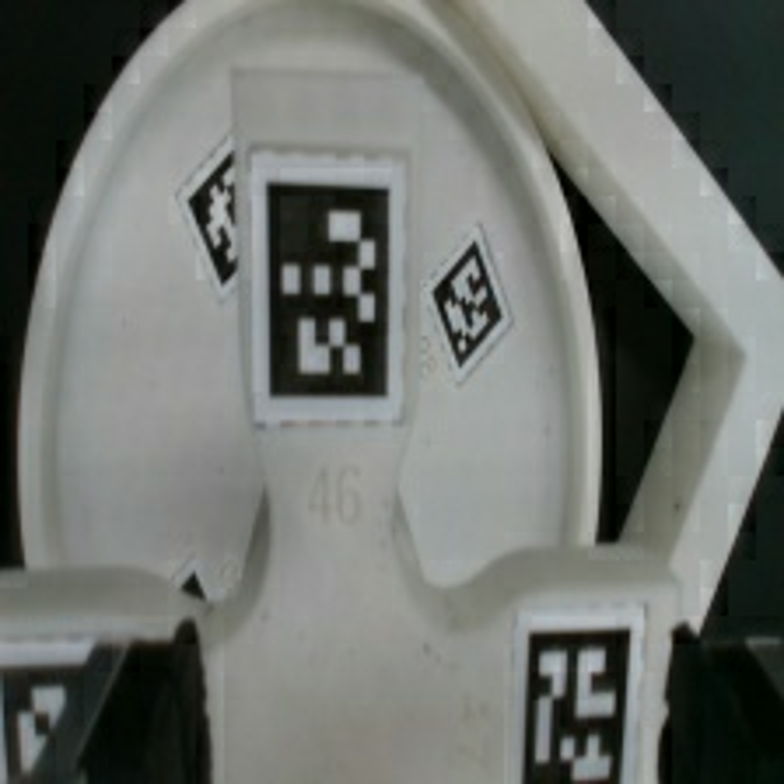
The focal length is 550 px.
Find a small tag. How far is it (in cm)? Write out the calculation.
Position in the image: (467, 302)
Edges: (434, 314), (501, 292)
Apparent size = √((501 − 434)² + (314 − 292)²) = 71 px
Physical size ≈ 2.6 cm
Depth = focal length × physical size / apparent size = 550 × 2.6 / 71 = 20.1 cm
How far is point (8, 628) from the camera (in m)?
0.093
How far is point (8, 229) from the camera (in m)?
0.189
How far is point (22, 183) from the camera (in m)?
0.189
